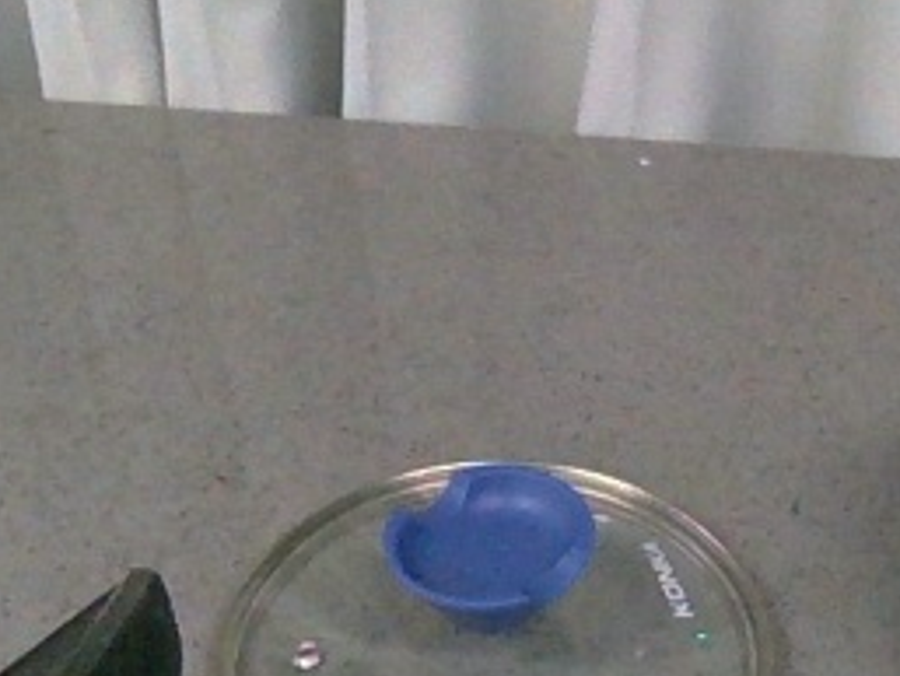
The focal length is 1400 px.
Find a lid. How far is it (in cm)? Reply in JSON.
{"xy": [495, 674], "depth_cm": 42.1}
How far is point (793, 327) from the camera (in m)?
0.593
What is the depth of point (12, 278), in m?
0.623
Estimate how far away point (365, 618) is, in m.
0.440
